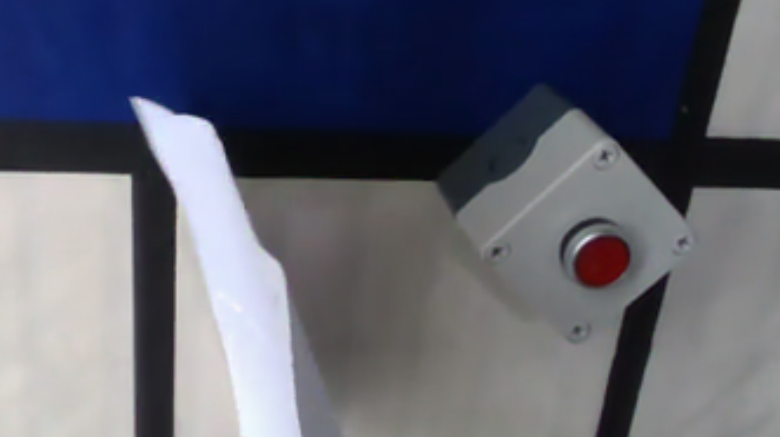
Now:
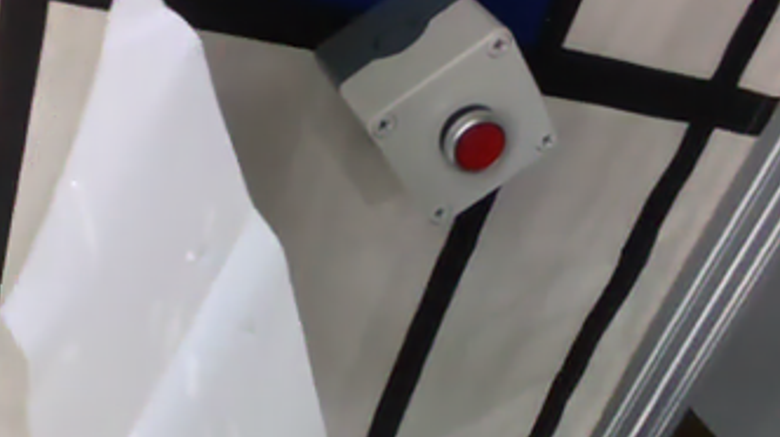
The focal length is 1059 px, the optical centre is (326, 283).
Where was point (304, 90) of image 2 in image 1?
[434, 221]
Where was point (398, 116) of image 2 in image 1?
[510, 241]
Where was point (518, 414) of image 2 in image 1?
out of view
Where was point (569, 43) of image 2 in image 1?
[714, 131]
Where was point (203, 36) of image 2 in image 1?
[323, 185]
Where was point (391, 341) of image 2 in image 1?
out of view
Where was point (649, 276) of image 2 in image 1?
out of view
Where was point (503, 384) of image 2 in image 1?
out of view
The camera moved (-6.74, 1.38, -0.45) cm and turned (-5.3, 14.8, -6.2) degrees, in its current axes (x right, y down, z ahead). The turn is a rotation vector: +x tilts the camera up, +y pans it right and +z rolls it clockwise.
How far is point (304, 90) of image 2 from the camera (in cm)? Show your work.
Same point in image 1: (434, 221)
Lens distortion: small
With the camera's turn undone = (434, 221) rotated by (5.3, -14.8, 6.2) degrees = (170, 118)
Parallax in x = 170 - 304 = -134 px
Pixels from centre = 170 - 326 = -156 px
Depth = (focal length · move right - pixels from centre · move ahead) / parallax = (1059 · (-6.74) - (-156) · (-0.45)) / (-134) = (-7137.66 - 70.2) / (-134) = -7207.86 / (-134) = 53.8 cm
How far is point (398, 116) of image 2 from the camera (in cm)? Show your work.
Same point in image 1: (510, 241)
Lens distortion: small
With the camera's turn undone = (510, 241) rotated by (5.3, -14.8, 6.2) degrees = (244, 148)
Parallax in x = 244 - 398 = -154 px
Pixels from centre = 244 - 326 = -82 px
Depth = (focal length · move right - pixels from centre · move ahead) / parallax = (1059 · (-6.74) - (-82) · (-0.45)) / (-154) = (-7137.66 - 36.9) / (-154) = -7174.56 / (-154) = 46.6 cm
